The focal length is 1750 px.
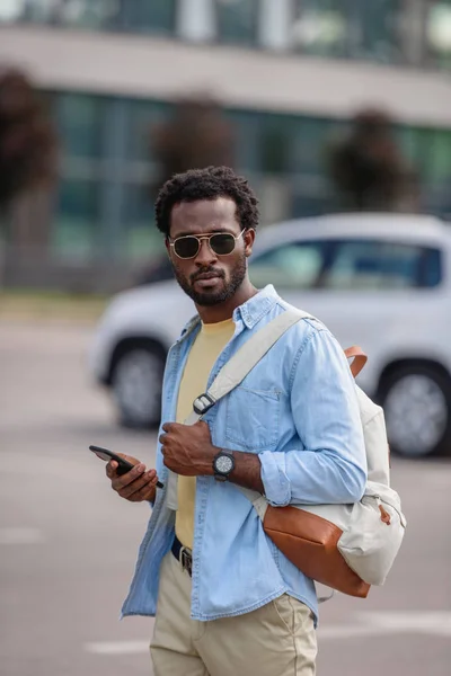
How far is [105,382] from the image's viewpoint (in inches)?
625

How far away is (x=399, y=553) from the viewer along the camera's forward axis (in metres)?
9.60

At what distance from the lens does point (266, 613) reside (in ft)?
12.5

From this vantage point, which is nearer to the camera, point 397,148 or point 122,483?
point 122,483

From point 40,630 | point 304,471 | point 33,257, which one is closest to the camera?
point 304,471

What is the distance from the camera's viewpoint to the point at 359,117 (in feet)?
157

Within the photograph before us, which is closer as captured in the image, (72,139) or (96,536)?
(96,536)

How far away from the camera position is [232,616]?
383 cm

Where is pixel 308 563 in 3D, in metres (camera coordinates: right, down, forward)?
(0.18, 0.49, 3.79)

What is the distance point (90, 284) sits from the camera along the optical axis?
4656 cm

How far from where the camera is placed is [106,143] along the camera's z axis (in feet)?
155

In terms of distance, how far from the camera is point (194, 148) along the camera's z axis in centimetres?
4303

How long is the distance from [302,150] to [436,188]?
4518 millimetres

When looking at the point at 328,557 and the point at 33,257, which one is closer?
the point at 328,557

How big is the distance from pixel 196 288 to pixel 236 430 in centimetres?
35

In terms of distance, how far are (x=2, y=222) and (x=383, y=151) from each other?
10.2 metres

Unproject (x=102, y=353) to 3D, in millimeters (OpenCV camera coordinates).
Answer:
(-1109, 137, 15750)

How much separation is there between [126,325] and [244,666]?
11.8 metres

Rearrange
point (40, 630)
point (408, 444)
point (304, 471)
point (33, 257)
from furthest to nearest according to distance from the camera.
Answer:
1. point (33, 257)
2. point (408, 444)
3. point (40, 630)
4. point (304, 471)

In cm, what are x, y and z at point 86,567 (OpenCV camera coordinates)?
(-72, 118, 903)

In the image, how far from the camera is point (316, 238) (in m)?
14.8

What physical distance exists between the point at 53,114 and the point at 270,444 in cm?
4315

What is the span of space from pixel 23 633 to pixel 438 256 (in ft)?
24.4
